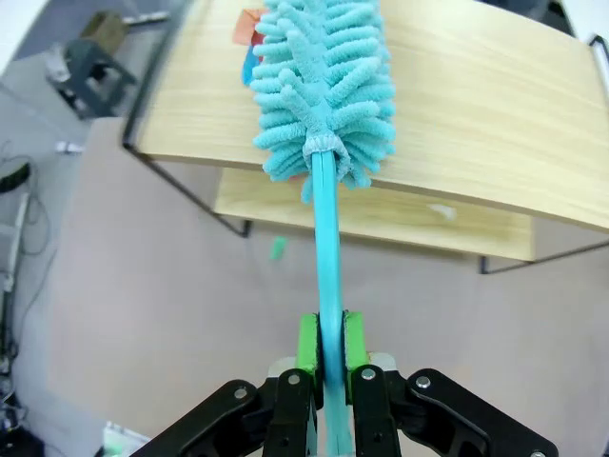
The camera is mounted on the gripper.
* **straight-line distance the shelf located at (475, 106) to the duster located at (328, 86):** 5.0 in
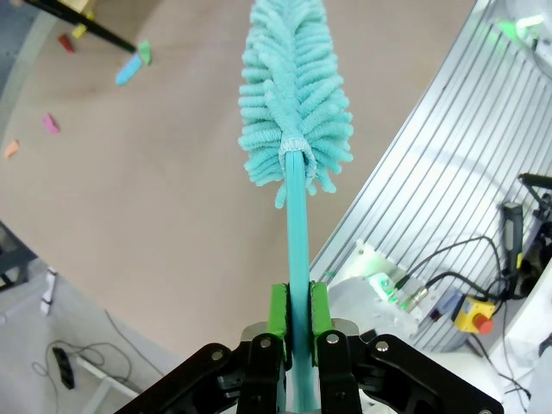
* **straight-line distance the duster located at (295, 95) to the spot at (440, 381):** 5.7 in
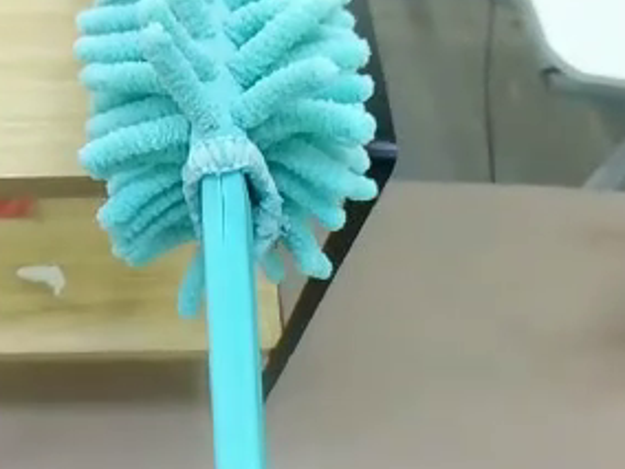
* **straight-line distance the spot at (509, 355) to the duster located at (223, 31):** 20.7 in
